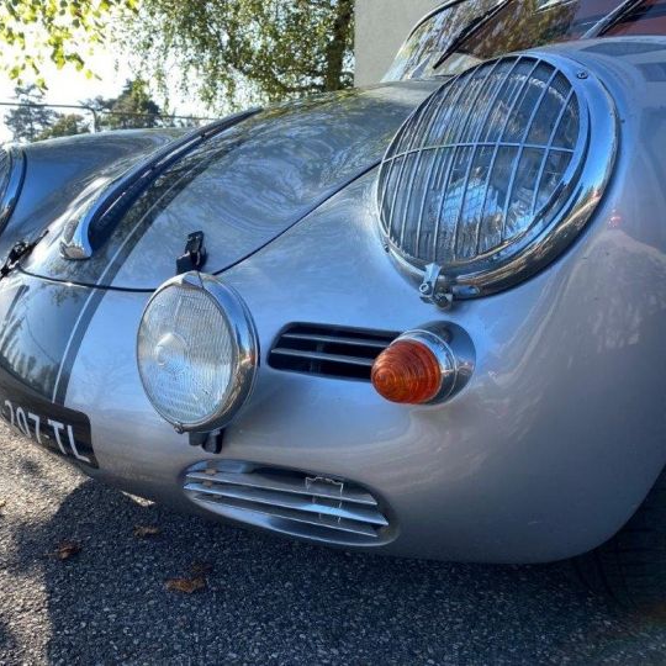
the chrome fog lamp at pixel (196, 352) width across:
14.1 centimetres
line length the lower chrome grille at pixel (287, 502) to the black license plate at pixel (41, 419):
28.0 centimetres
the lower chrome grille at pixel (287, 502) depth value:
108.1 centimetres
